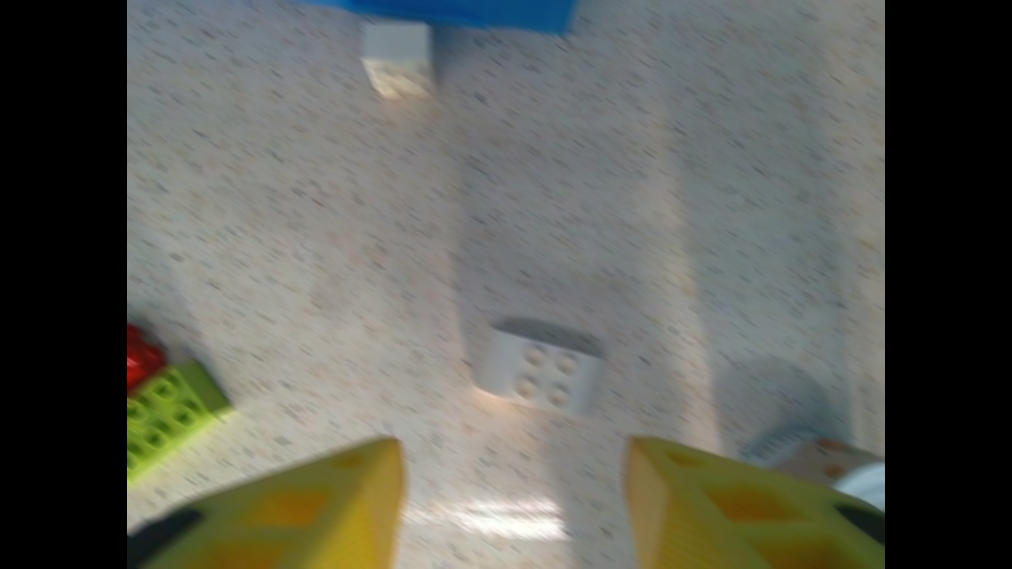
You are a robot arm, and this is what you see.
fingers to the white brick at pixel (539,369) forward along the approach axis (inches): 4.6
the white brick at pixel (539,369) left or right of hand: right
